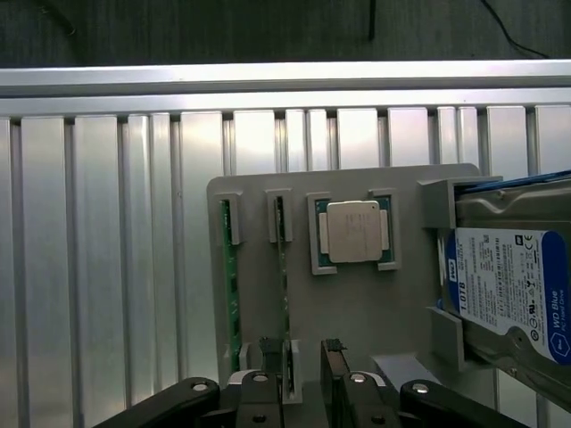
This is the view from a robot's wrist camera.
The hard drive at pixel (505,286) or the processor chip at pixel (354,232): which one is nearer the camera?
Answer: the hard drive
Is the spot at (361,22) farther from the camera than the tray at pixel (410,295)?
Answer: yes
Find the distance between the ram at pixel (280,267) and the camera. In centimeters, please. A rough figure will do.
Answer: 24 centimeters
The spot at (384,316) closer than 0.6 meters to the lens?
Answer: yes
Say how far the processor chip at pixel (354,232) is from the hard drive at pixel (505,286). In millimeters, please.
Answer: 96 millimeters
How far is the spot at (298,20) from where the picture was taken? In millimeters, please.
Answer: 1147 millimeters
